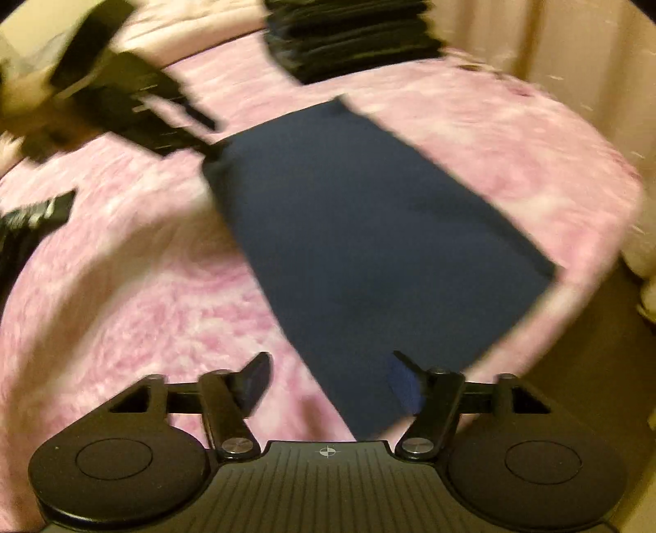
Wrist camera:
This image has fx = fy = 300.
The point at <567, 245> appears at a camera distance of 27.9 centimeters.
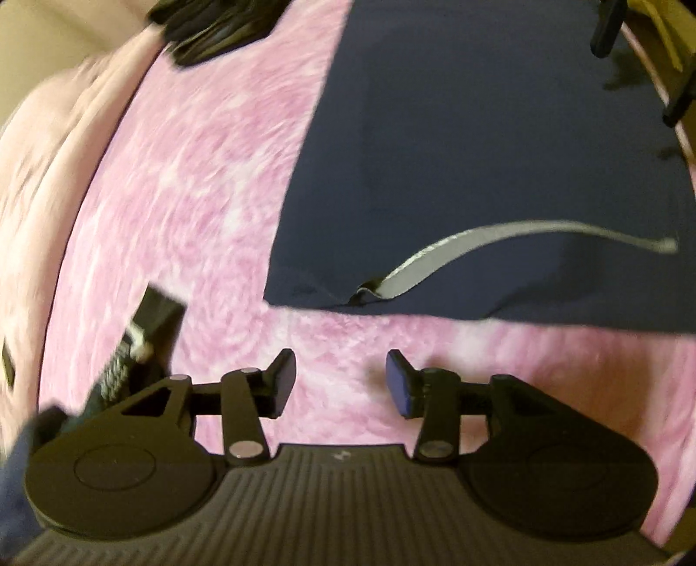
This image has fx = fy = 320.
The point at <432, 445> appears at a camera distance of 6.3 centimeters.
